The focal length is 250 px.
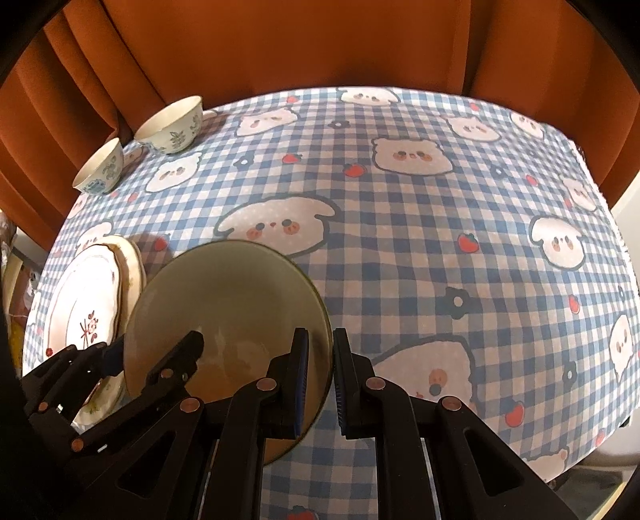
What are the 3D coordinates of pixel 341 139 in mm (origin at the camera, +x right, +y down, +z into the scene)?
(29, -174, 284)

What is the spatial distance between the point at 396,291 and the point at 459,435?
5.61 inches

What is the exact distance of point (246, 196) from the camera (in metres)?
0.253

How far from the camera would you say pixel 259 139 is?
0.998 ft

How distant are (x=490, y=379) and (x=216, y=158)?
40.2 cm

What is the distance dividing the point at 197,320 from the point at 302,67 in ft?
1.449

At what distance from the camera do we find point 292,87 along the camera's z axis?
364mm

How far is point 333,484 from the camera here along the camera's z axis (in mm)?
128

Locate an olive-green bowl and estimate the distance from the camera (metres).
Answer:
(228, 296), 0.147 metres

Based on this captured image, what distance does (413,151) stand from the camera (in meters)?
0.263

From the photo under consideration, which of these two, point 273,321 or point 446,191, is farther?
point 446,191

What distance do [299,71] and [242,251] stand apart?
40.4cm

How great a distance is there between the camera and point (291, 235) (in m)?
0.222

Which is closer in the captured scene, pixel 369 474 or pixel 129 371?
pixel 129 371

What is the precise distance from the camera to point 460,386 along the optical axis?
149 millimetres

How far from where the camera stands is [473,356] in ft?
0.513

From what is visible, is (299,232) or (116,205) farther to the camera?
(116,205)

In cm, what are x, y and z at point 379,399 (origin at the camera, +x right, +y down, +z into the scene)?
(1.9, 4.0, 7.0)
